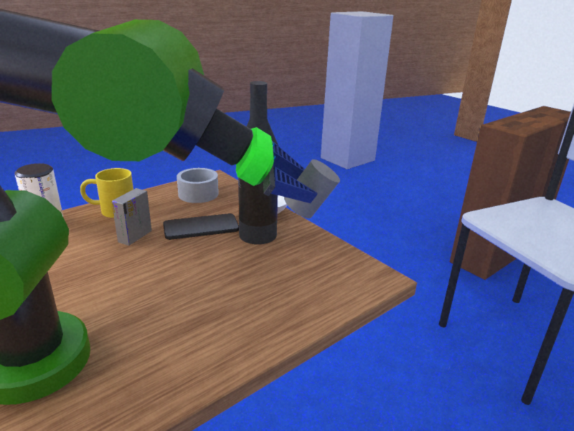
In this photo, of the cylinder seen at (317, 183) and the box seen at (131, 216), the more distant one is the box.
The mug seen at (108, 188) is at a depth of 95.5 centimetres.
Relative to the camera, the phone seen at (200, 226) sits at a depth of 94.8 centimetres.
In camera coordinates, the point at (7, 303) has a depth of 50.3 centimetres.
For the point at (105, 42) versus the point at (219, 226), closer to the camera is the point at (105, 42).
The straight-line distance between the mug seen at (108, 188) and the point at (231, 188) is 29.3 centimetres.
